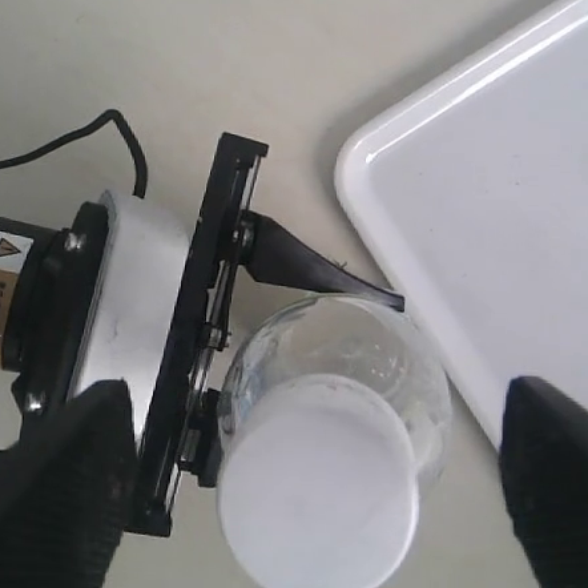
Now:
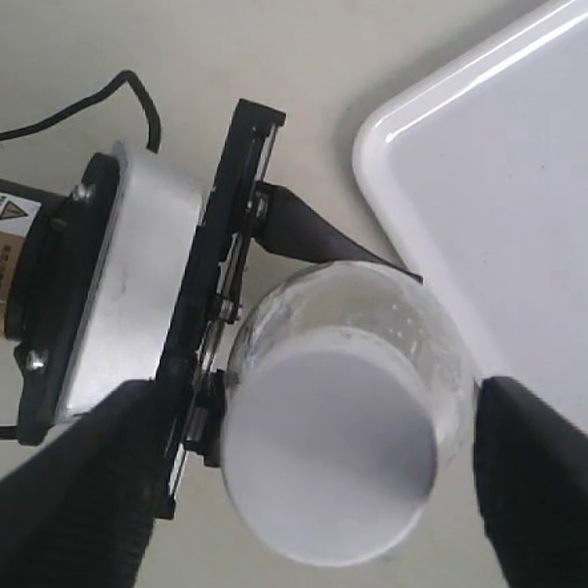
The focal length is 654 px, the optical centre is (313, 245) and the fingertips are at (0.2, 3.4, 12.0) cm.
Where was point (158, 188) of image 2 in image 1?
[146, 235]
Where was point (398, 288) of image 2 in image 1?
[380, 324]
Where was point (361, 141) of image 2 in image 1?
[341, 162]
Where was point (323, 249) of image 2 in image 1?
[308, 274]
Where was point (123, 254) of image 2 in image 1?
[114, 301]
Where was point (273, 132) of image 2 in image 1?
[256, 163]
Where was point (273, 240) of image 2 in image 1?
[259, 268]
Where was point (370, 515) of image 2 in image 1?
[357, 561]
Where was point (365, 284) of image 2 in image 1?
[348, 322]
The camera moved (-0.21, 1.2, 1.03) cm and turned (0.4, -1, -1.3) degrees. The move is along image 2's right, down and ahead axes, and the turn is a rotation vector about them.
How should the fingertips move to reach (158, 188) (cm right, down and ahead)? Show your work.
Same point in image 1: (146, 235)
Lens distortion: small
With the camera's turn undone = (146, 235) rotated by (-0.4, 1, 1.3) degrees = (158, 236)
Shift in y = 236 - 188 = 48 px
Pixels from centre = 236 - 245 = -9 px
Depth = (focal length · move down - pixels from centre · move ahead) / shift = (654 · 1.2 - (-9) · 1.03) / 48 = (784.8 - (-9.27)) / 48 = 794.07 / 48 = 16.5 cm
Right of the camera = (x - centre x) · depth / focal length = (158 - 313) · 16.5 / 654 = -3.9 cm
Down from the camera = (y - centre y) · depth / focal length = (188 - 245) · 16.5 / 654 = -1.4 cm
Offset = (right, down, depth) - fingertips = (-3.9, -1.4, 16.5) - (0.2, 3.4, 12.0) = (-4.1, -4.8, 4.5) cm
If I closed now, would that point be between the fingertips? no
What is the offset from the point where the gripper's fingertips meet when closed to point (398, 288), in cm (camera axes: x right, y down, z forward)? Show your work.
Same point in image 1: (380, 324)
Lens distortion: small
With the camera's turn undone = (380, 324) rotated by (-0.4, 1, 1.3) degrees = (390, 330)
Shift in y = 330 - 288 = 42 px
Pixels from centre = 330 - 245 = 85 px
Depth = (focal length · move down - pixels from centre · move ahead) / shift = (654 · 1.2 - 85 · 1.03) / 42 = (784.8 - 87.55) / 42 = 697.25 / 42 = 16.6 cm
Right of the camera = (x - centre x) · depth / focal length = (398 - 313) · 16.6 / 654 = 2.2 cm
Down from the camera = (y - centre y) · depth / focal length = (288 - 245) · 16.6 / 654 = 1.1 cm
Offset = (right, down, depth) - fingertips = (2.2, 1.1, 16.6) - (0.2, 3.4, 12.0) = (2.0, -2.3, 4.6) cm
If I closed now, would that point be between the fingertips? no
